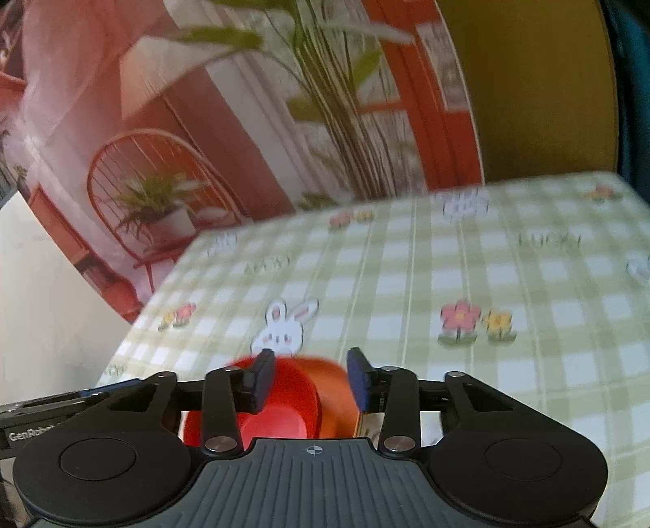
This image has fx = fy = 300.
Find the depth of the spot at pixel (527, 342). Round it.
9 in

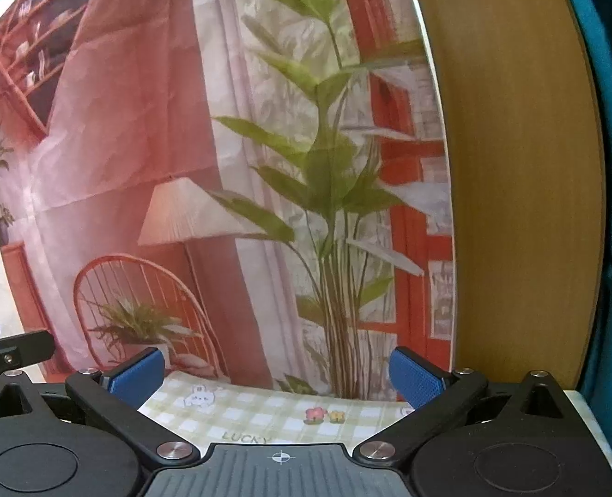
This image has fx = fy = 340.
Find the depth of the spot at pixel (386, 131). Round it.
21 in

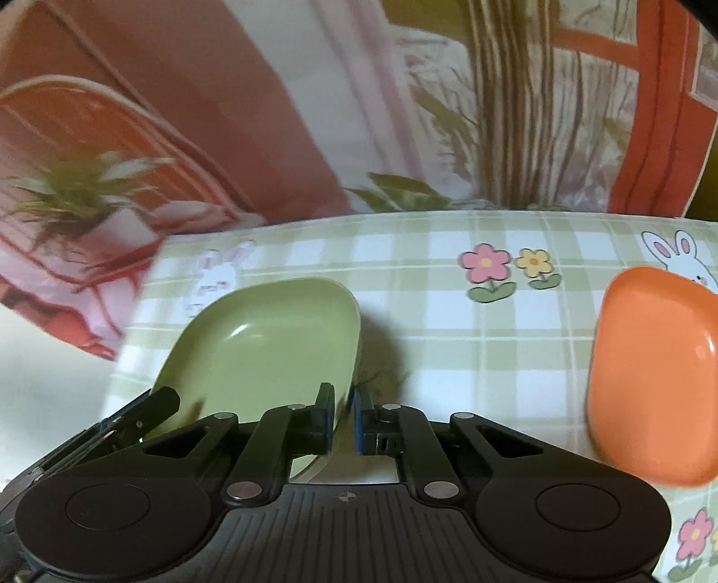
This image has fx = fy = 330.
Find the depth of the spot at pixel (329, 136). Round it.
10 in

